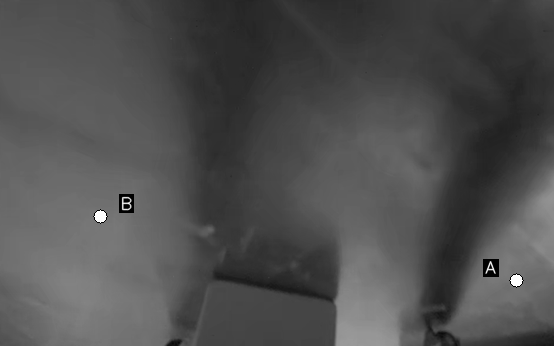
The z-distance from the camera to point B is 0.071 m.
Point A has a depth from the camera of 0.067 m.
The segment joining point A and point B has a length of 0.074 m.
